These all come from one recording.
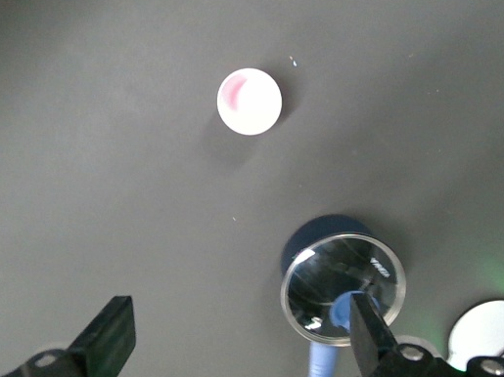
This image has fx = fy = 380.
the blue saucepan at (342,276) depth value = 517 millimetres
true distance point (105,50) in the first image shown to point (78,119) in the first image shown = 100 millimetres
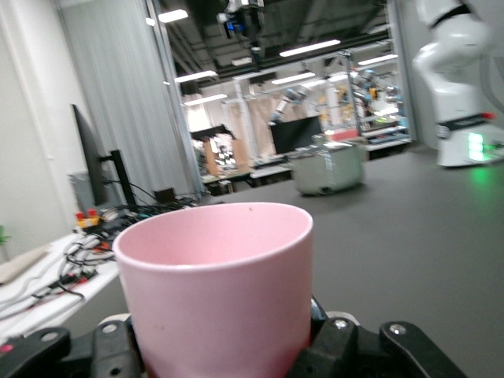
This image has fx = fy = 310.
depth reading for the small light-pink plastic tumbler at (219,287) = 82 millimetres
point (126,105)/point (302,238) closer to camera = point (302,238)
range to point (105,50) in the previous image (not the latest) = 495 millimetres
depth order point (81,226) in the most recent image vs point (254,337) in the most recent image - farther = point (81,226) in the most recent image
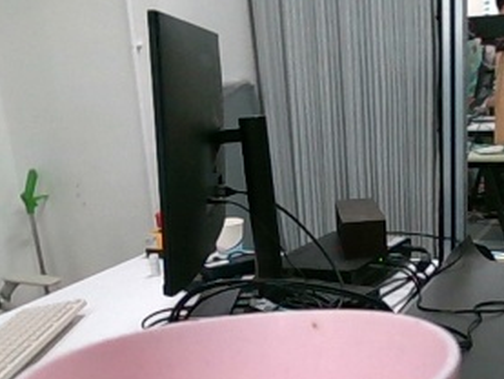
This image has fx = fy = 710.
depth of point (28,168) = 2728 millimetres
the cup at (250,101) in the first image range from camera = 490 millimetres
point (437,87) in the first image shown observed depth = 521 millimetres
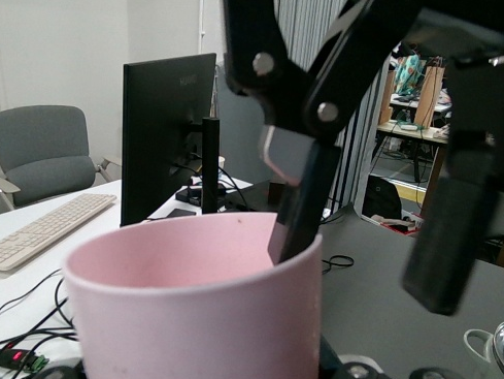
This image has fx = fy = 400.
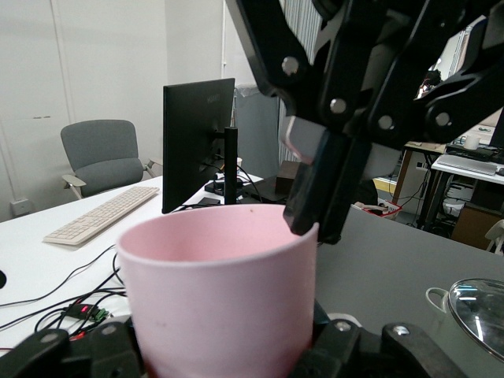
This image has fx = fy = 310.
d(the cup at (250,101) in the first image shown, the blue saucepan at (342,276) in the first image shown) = 266 millimetres
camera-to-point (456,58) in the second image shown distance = 867 millimetres
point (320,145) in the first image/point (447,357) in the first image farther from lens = point (447,357) in the first image
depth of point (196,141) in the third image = 952 millimetres
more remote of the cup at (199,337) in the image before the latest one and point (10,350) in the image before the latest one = point (10,350) in the image before the latest one
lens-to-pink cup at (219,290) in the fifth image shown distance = 81 millimetres
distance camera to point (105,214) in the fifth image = 1034 millimetres
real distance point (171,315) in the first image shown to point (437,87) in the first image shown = 529 millimetres
